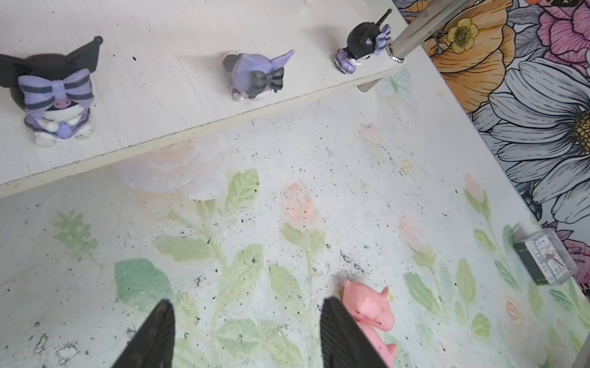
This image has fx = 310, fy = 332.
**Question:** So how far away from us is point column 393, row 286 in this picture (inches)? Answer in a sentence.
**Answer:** The range from the camera to point column 393, row 286 is 14.2 in.

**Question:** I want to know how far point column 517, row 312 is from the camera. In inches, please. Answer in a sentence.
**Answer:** The camera is separated from point column 517, row 312 by 18.3 in.

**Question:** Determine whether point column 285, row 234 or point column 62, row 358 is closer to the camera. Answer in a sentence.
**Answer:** Of point column 285, row 234 and point column 62, row 358, nearest the camera position is point column 62, row 358.

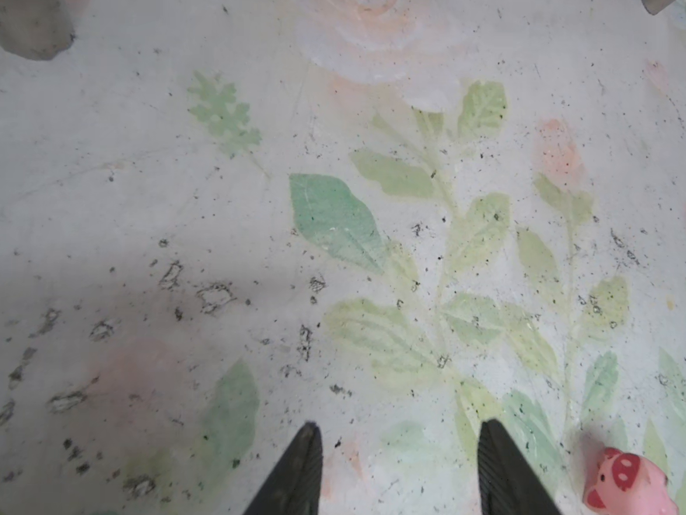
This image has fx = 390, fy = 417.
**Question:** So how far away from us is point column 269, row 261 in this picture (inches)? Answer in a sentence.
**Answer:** The range from the camera to point column 269, row 261 is 6.3 in.

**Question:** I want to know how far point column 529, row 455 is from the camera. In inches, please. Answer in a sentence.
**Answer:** The camera is separated from point column 529, row 455 by 7.3 in.

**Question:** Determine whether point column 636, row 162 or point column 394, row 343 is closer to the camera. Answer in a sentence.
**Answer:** Of point column 636, row 162 and point column 394, row 343, nearest the camera position is point column 394, row 343.

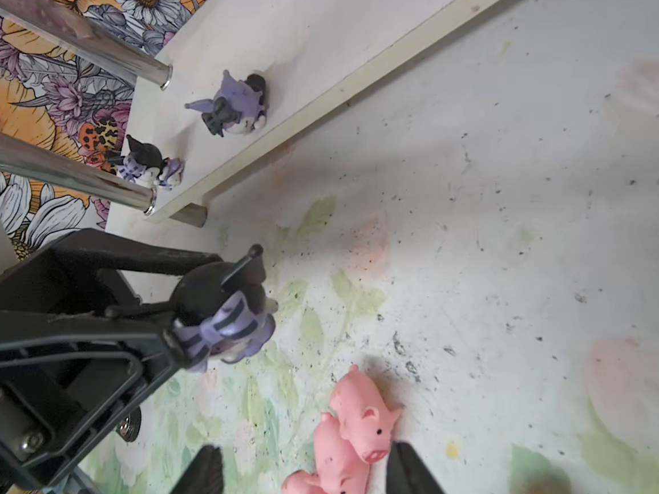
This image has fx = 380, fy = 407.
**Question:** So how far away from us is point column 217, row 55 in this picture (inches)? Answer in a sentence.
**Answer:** The range from the camera to point column 217, row 55 is 14.8 in.

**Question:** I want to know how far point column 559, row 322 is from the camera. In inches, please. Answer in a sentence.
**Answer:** The camera is separated from point column 559, row 322 by 7.6 in.

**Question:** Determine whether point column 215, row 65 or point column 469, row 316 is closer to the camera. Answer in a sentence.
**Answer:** Of point column 215, row 65 and point column 469, row 316, nearest the camera position is point column 469, row 316.

